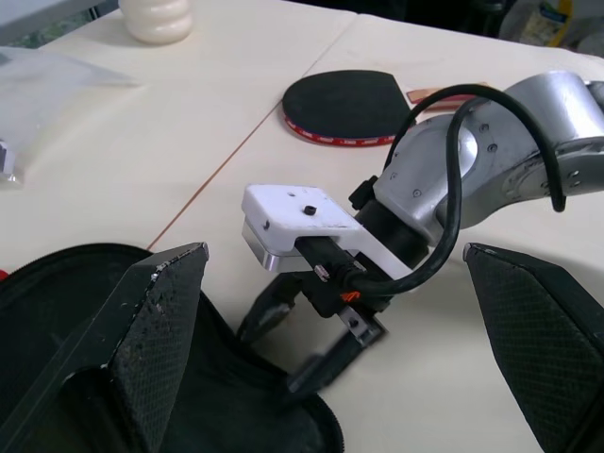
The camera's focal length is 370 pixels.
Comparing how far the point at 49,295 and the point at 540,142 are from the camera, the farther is the point at 49,295.
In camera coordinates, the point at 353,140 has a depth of 15.4 inches.
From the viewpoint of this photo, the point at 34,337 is 9.8 inches away.
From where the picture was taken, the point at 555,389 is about 2.5 inches away.
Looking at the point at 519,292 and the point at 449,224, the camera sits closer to the point at 519,292.
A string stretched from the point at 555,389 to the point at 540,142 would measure 5.5 inches.
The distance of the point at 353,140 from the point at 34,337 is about 12.6 inches.
